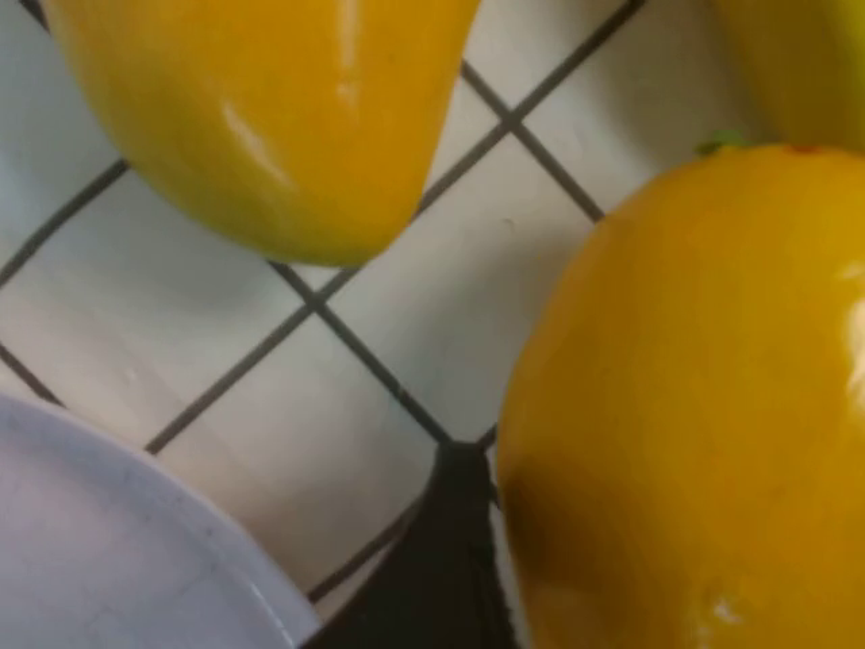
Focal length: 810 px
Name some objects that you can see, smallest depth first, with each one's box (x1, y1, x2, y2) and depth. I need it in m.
1. yellow mango: [43, 0, 478, 265], 0.101 m
2. yellow mango: [714, 0, 865, 150], 0.116 m
3. white plate: [0, 395, 318, 649], 0.147 m

